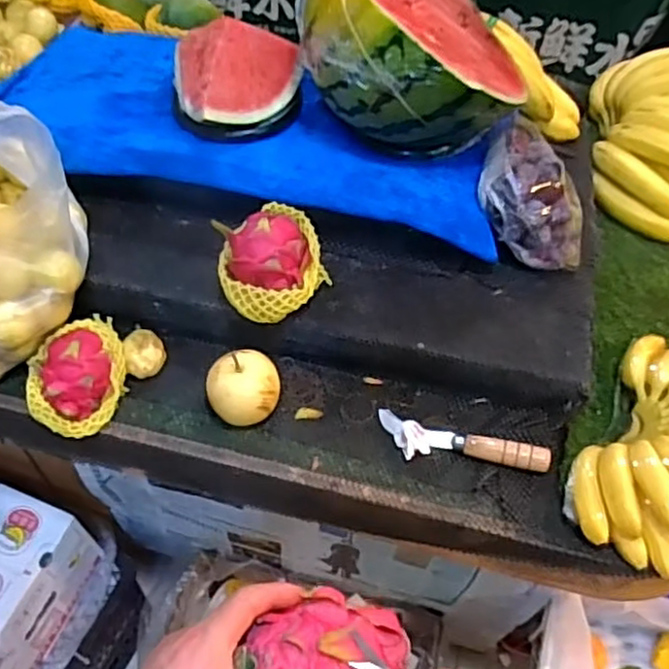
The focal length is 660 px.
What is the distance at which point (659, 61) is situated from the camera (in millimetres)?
1010

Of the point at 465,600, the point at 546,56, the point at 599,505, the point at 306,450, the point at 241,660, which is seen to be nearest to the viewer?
the point at 241,660

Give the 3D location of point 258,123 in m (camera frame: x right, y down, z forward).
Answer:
(-0.088, -0.238, 0.773)

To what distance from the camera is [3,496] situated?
3.489 ft

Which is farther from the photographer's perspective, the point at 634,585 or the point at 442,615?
the point at 442,615

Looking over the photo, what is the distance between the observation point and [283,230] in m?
0.698

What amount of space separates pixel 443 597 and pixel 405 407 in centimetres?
51.4

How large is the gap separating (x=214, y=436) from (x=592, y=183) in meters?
0.606

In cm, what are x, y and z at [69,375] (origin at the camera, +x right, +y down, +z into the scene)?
(-27.7, 4.2, 67.2)

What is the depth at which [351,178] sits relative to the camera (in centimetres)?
75.1

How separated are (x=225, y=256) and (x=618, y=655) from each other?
0.897 metres

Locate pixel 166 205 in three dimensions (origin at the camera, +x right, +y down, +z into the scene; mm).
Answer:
(-211, -161, 833)

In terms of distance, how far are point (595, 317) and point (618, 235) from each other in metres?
0.159

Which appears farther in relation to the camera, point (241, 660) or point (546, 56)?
point (546, 56)

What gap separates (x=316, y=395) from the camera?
0.748m

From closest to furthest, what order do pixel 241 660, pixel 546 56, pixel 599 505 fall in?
pixel 241 660 < pixel 599 505 < pixel 546 56

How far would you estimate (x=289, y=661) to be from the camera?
337 mm

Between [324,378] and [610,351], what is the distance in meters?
0.335

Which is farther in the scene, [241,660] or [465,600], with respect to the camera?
[465,600]

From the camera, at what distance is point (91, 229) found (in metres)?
0.796

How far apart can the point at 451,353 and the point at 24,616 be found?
0.794 meters

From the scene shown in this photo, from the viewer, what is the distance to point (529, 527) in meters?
0.665

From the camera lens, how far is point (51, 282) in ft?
2.260
